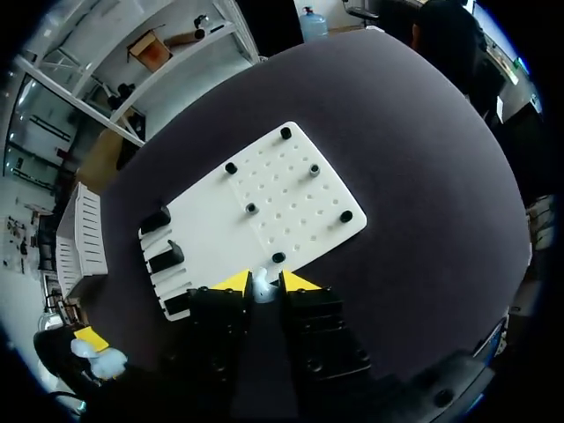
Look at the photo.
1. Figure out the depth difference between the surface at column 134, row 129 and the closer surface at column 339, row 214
That's about 106.9 centimetres.
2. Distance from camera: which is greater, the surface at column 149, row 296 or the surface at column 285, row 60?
My answer is the surface at column 285, row 60.
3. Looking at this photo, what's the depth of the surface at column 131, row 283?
About 24.7 centimetres from the camera.
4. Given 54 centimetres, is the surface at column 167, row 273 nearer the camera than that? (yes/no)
yes
